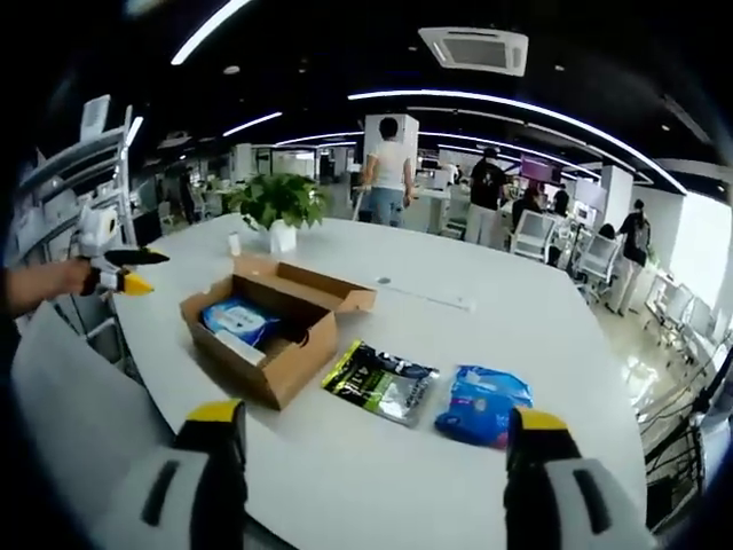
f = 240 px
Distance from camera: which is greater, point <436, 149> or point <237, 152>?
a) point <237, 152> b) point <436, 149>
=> b
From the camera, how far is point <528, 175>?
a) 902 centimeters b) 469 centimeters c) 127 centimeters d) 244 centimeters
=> d
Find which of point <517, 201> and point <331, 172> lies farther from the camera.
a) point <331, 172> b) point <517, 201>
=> a
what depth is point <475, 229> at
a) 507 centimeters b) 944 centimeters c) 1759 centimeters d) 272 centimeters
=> d
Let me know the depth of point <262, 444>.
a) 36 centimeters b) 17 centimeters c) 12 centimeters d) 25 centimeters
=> d
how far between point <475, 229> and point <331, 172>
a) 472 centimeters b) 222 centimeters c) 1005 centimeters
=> a
